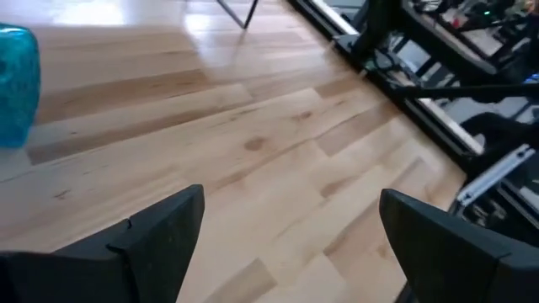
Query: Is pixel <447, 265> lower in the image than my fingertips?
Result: yes
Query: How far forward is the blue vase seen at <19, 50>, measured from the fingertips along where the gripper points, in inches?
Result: 4.8 in
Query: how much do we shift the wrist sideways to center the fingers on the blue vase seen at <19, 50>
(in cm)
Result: left 20.2 cm
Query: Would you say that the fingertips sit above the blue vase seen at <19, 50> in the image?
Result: no
